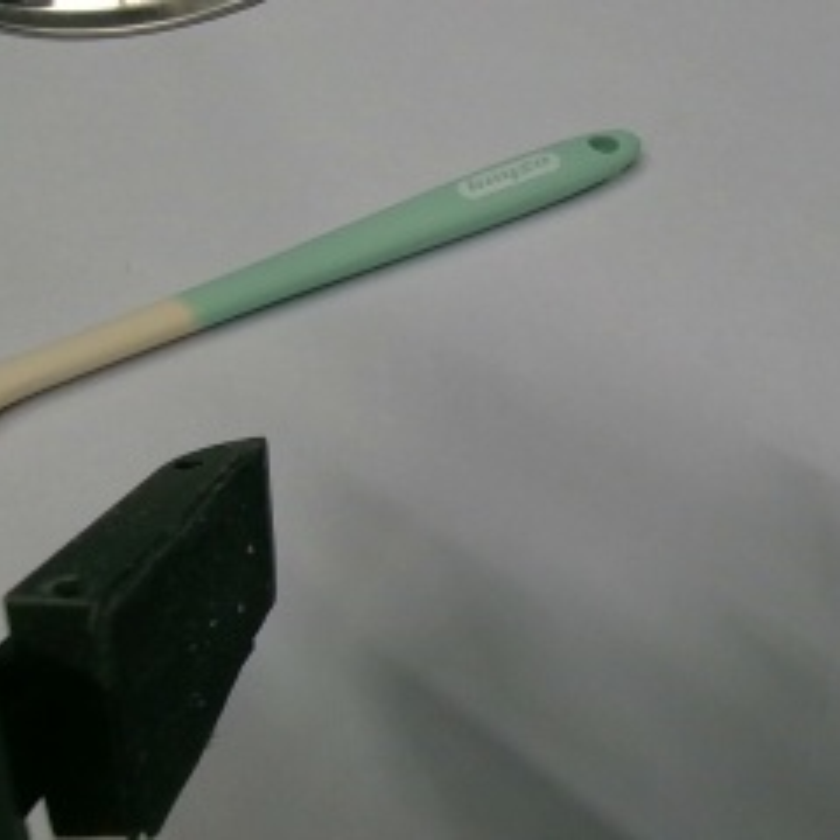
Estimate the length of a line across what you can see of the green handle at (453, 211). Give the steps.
Real size ≈ 10.6 cm
Opposite edges: (192, 312), (640, 140)
Size in the image = sqrt((640 - 192)^2 + (312 - 140)^2) = 480 px
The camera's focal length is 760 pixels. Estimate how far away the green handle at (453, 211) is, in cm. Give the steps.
Distance from the camera = focal length * real size / size in the image = 760 * 10.6 / 480 = 16.8 cm
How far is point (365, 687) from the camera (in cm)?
11.7
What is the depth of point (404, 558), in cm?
12.8
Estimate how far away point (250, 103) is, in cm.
19.9
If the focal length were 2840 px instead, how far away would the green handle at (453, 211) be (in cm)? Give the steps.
Distance from the camera = focal length * real size / size in the image = 2840 * 10.6 / 480 = 62.7 cm
